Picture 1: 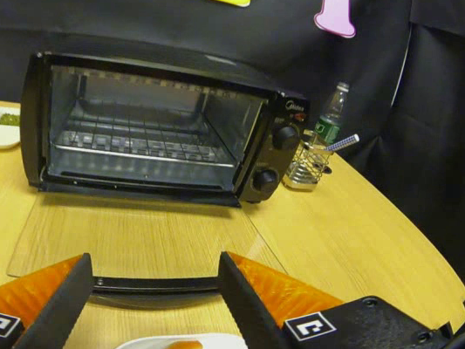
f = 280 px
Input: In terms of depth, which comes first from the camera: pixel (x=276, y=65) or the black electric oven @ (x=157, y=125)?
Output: The black electric oven @ (x=157, y=125).
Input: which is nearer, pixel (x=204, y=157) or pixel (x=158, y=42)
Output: Pixel (x=204, y=157).
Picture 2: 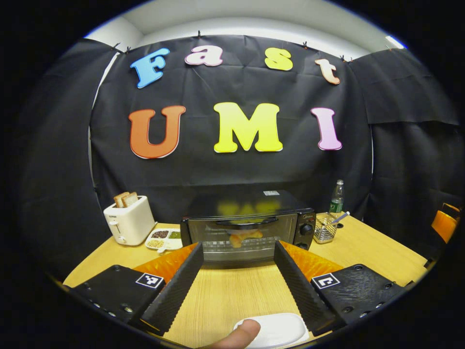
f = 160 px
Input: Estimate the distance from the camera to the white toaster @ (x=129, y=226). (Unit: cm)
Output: 38.6 centimetres.
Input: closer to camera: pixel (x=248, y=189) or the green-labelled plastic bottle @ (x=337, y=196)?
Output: The green-labelled plastic bottle @ (x=337, y=196).
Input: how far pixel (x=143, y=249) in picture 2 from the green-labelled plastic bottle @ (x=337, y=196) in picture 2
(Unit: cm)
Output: 75.6 centimetres.
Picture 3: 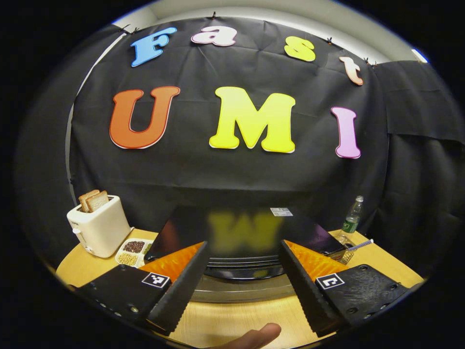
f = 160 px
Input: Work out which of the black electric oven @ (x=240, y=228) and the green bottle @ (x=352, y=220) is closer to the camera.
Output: The black electric oven.
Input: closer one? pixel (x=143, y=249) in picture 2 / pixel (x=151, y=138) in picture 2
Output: Pixel (x=143, y=249) in picture 2.
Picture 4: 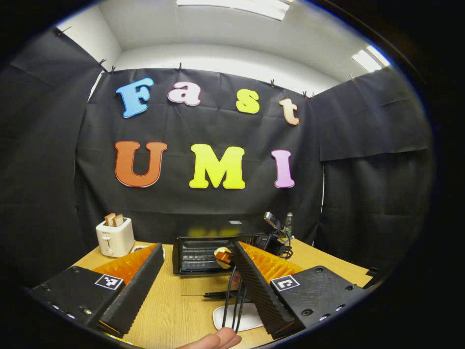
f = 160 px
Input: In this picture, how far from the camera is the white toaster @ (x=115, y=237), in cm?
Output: 40.1 centimetres.
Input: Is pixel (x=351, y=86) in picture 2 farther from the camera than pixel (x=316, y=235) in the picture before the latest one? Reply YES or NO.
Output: YES.
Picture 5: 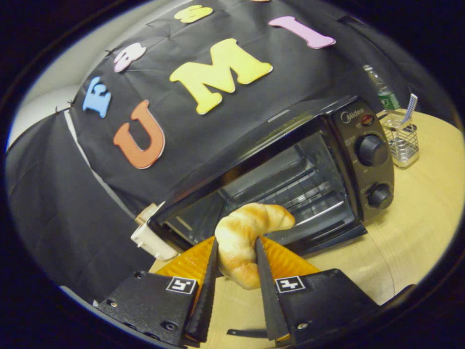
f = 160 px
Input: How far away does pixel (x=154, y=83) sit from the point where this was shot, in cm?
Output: 52.1 centimetres.
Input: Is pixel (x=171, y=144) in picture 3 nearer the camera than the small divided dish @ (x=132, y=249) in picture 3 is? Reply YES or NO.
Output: NO.
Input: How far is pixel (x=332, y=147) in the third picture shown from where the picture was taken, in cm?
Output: 55.2 centimetres.
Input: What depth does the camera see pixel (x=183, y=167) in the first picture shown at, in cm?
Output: 35.2 centimetres.
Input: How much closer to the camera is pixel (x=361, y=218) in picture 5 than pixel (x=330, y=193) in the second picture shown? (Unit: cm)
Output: 57.1 centimetres.
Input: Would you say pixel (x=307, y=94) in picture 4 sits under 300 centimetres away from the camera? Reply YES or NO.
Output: YES.
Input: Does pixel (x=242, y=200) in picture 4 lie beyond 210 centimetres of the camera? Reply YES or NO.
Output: NO.
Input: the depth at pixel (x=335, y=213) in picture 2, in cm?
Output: 51.7 centimetres.
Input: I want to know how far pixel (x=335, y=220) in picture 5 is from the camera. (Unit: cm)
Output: 19.4 centimetres.
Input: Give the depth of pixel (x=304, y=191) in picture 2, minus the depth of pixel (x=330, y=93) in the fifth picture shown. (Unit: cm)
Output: 29.8 centimetres.
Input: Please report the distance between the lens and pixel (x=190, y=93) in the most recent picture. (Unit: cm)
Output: 53.1 centimetres.
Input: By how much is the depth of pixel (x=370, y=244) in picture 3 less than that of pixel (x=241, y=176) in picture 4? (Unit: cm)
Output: 58.2 centimetres.
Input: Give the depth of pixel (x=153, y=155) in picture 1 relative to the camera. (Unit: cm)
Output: 34.3 centimetres.
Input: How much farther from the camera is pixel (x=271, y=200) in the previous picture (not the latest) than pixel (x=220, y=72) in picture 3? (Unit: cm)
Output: 47.3 centimetres.
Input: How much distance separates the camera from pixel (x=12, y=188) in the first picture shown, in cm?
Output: 25.5 centimetres.
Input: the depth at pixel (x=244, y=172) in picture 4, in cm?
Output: 93.1 centimetres.
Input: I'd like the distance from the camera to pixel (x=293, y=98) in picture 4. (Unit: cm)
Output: 112.2 centimetres.
